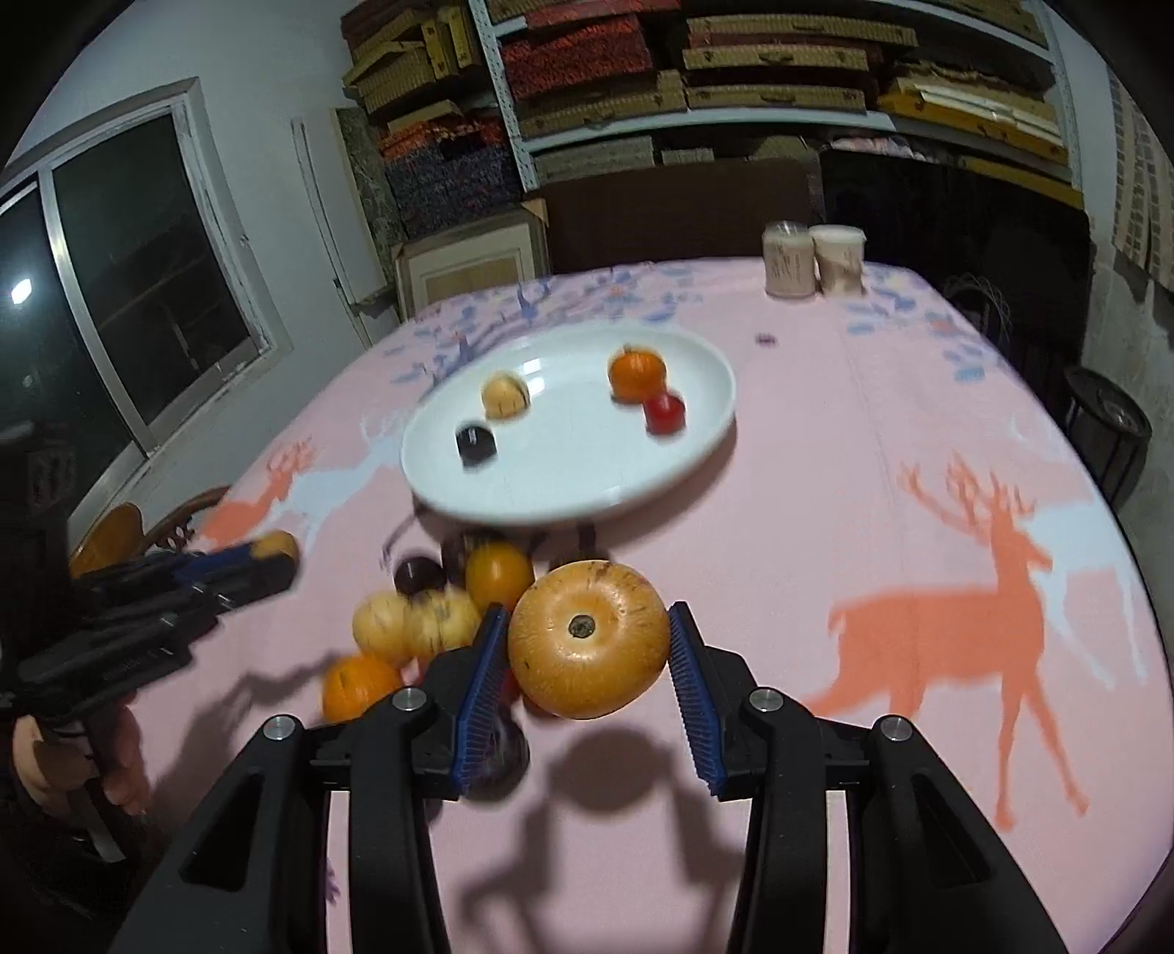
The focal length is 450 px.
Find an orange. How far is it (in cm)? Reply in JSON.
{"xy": [499, 571], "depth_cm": 22.3}
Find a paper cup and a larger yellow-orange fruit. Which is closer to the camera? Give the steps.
Paper cup: pixel (837, 243), depth ≈ 41.2 cm
Larger yellow-orange fruit: pixel (588, 630), depth ≈ 10.7 cm
Compare the depths: 10.7 < 41.2
Answer: larger yellow-orange fruit
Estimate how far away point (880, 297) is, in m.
0.445
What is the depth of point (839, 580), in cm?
20.8
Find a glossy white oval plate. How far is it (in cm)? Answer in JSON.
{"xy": [580, 455], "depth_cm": 32.0}
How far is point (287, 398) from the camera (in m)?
1.244
